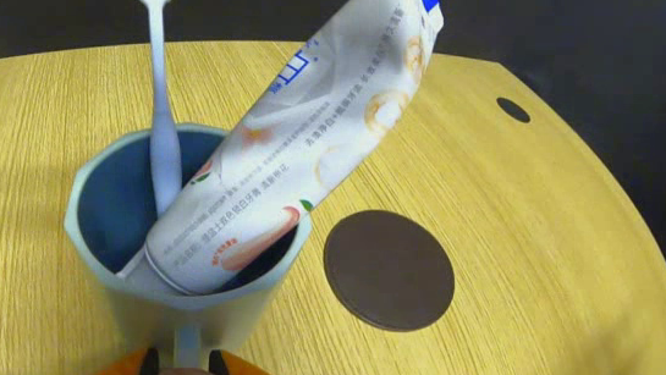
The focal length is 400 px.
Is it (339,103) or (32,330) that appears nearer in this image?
(339,103)

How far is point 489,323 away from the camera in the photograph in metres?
0.273

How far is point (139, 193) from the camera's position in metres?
0.153

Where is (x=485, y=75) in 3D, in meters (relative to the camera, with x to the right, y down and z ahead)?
(0.278, -0.206, 0.615)

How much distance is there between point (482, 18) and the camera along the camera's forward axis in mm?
553

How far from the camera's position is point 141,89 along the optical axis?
337mm

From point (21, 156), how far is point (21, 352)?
186 mm

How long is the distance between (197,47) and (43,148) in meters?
0.236

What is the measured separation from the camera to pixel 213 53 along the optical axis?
0.412 m

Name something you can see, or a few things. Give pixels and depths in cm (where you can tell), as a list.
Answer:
- pale blue cup (180, 307): 10.7 cm
- white toothpaste tube (304, 133): 11.1 cm
- white toothbrush (160, 84)
- round dark brown coaster (389, 270): 27.0 cm

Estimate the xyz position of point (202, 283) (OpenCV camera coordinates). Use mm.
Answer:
(-46, 40, 133)

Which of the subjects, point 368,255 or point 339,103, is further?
point 368,255

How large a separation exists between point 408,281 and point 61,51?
442mm

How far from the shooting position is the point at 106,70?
34.3 cm

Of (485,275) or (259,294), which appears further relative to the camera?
(485,275)

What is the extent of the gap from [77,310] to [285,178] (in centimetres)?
17.0

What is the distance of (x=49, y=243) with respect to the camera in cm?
20.3

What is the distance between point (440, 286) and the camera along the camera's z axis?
27.6cm
